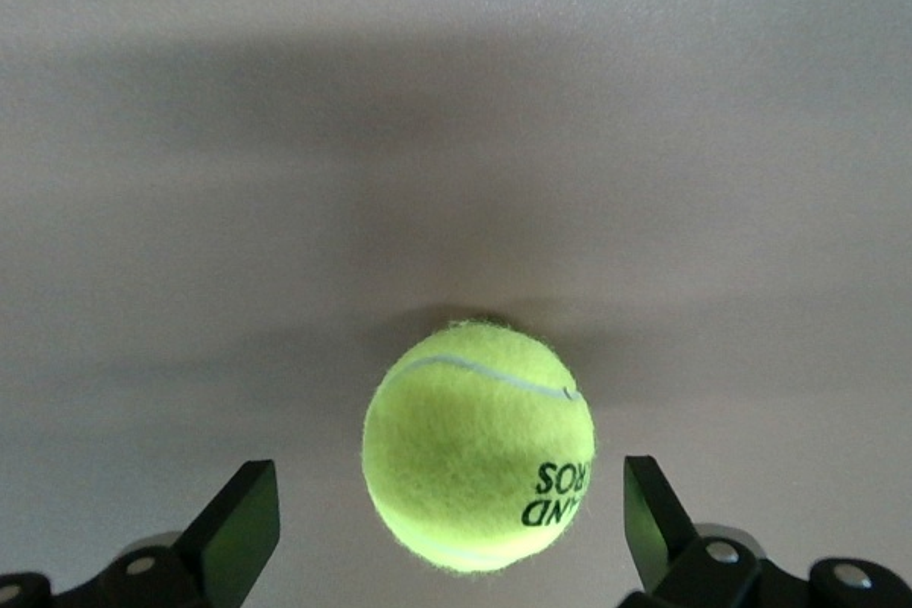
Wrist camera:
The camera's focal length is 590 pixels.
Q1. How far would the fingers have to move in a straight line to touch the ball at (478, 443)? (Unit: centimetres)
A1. approx. 2.1cm

